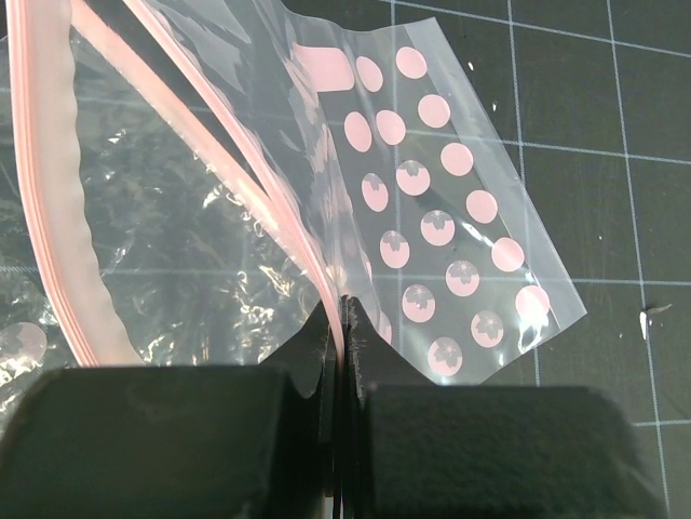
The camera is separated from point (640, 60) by 37.9 cm.
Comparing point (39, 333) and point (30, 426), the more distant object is point (39, 333).
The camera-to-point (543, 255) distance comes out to 32.0 cm.
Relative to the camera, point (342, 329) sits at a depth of 11.4 cm.
